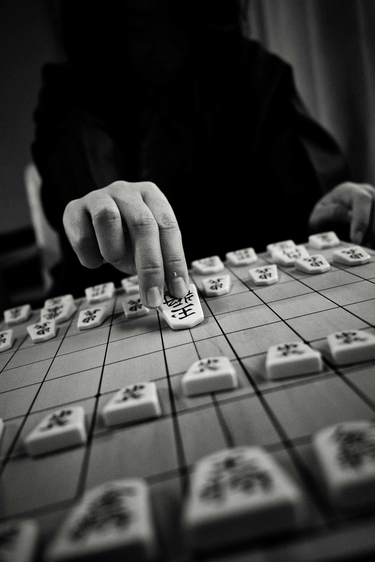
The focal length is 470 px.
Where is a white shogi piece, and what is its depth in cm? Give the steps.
Pixel: (238, 498)
Endpoints: (182, 520), (292, 480)
Span in the image = √((292 - 182)² + (520 - 480)²) = 117 px
Real span ≈ 2.6 cm
Distance from the camera = focal length × real span / span in the image = 470 × 2.6 / 117 = 10.4 cm
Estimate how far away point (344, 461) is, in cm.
11.2
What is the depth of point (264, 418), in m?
0.137
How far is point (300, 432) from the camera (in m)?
0.130
